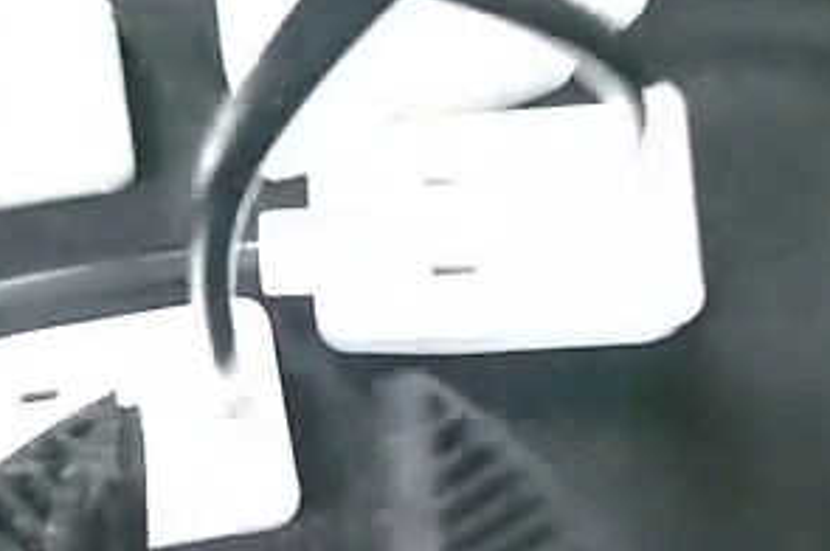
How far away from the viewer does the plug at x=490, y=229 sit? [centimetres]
15.6
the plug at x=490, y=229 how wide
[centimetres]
3.0
